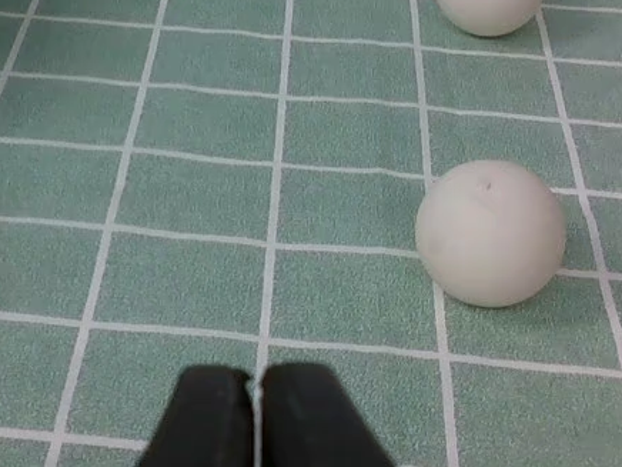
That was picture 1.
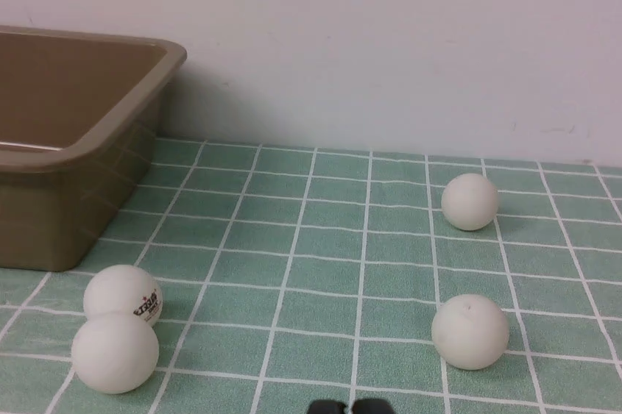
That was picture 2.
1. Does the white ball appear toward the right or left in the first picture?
Right
